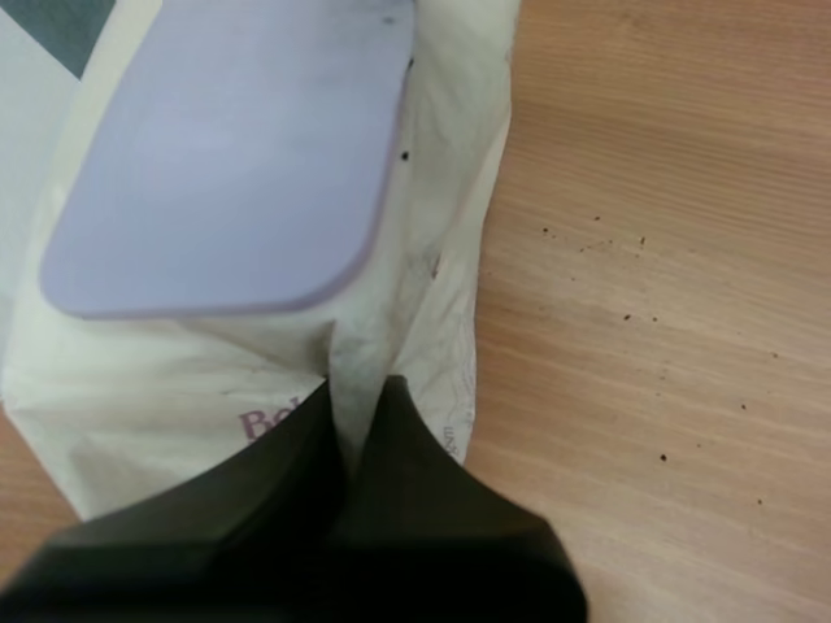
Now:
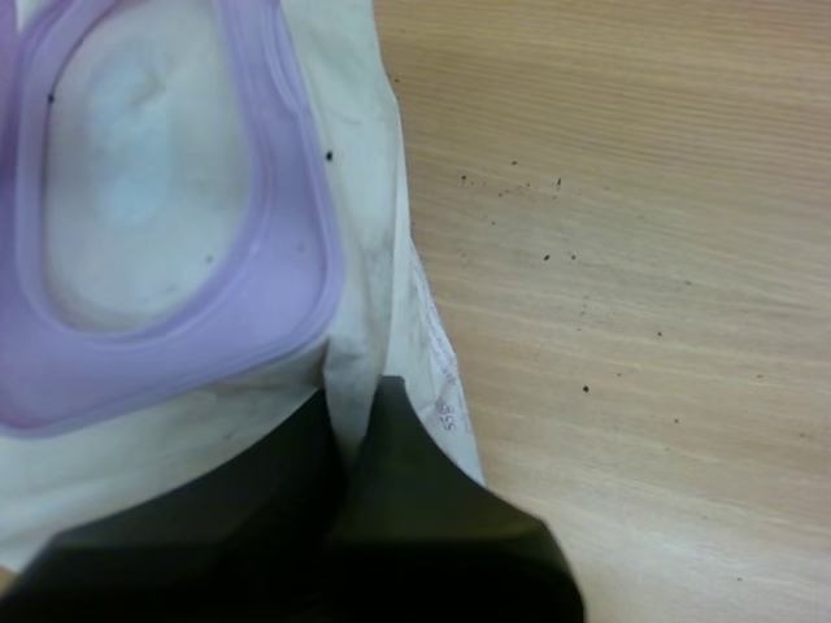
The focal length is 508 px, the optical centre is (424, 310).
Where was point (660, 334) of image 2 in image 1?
[744, 407]
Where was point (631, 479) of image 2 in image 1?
[709, 559]
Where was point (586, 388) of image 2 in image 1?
[663, 457]
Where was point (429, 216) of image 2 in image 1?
[509, 266]
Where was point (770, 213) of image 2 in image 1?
out of view
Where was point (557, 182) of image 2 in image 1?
[641, 240]
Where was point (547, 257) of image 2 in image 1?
[627, 317]
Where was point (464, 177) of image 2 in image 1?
[546, 229]
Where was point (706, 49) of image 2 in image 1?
[801, 114]
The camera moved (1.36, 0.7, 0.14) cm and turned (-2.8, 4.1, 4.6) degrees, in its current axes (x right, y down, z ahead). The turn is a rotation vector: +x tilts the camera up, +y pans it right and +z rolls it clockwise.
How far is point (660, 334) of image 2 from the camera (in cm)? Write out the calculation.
Match in image 1: (744, 407)
Lens distortion: small
Without the rotation = (744, 407) rotated by (2.8, -4.1, -4.6) degrees = (699, 355)
Shift in x = 699 - 660 = 39 px
Pixels from centre = 699 - 424 = 275 px
Depth = (focal length * move right - pixels from centre * move ahead) / shift = (508 * 1.36 - 275 * 0.14) / 39 = (690.88 - 38.5) / 39 = 652.38 / 39 = 16.7 cm
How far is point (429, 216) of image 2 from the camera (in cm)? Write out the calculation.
Match in image 1: (509, 266)
Lens distortion: small
Without the rotation = (509, 266) rotated by (2.8, -4.1, -4.6) degrees = (468, 236)
Shift in x = 468 - 429 = 39 px
Pixels from centre = 468 - 424 = 44 px
Depth = (focal length * move right - pixels from centre * move ahead) / shift = (508 * 1.36 - 44 * 0.14) / 39 = (690.88 - 6.16) / 39 = 684.72 / 39 = 17.6 cm
